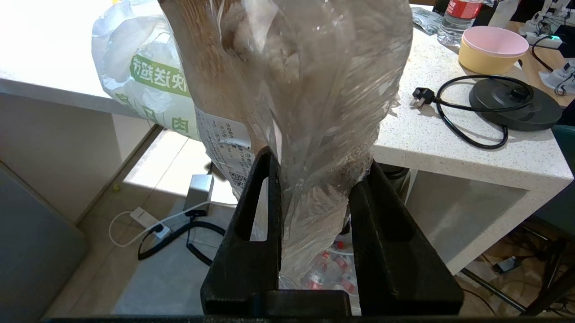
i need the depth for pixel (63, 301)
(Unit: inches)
Approximately 41.5 in.
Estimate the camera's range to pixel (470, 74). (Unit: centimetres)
I'd say 57.2 cm.
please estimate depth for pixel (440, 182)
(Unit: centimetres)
Its depth is about 80.9 cm.
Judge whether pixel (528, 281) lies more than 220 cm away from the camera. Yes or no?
No.
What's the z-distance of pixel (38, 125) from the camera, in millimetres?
It's about 947 mm away.
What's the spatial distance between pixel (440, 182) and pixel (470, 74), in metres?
Approximately 0.338 m.
